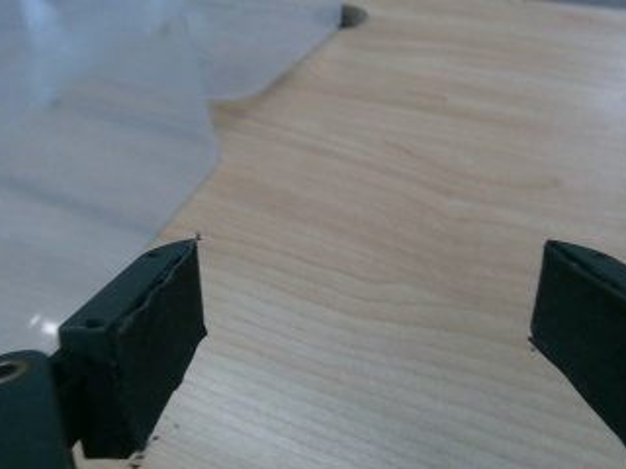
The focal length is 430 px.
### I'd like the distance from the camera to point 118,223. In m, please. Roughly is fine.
0.22m.

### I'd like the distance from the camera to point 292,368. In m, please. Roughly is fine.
0.17m.

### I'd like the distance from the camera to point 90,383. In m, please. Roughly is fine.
0.07m.

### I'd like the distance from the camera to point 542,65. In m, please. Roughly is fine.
0.30m.

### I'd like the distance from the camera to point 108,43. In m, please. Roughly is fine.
0.16m.

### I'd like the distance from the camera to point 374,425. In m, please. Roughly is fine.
0.15m.

